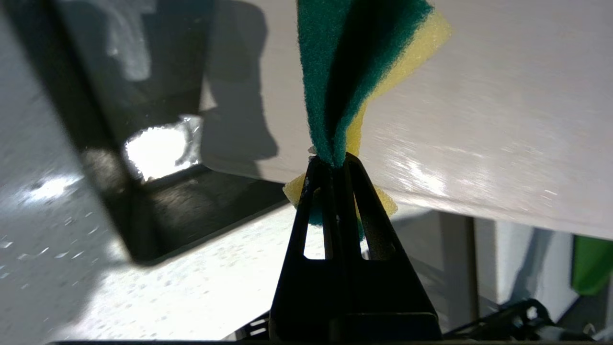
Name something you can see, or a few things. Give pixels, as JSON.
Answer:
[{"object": "sponge", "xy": [357, 72]}]

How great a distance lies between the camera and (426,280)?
2.422 ft

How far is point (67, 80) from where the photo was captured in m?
0.22

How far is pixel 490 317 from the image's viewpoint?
56.5cm

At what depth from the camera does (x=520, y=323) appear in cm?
56.9

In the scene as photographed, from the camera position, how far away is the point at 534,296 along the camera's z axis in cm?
63.9

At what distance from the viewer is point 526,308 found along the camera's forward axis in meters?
0.58
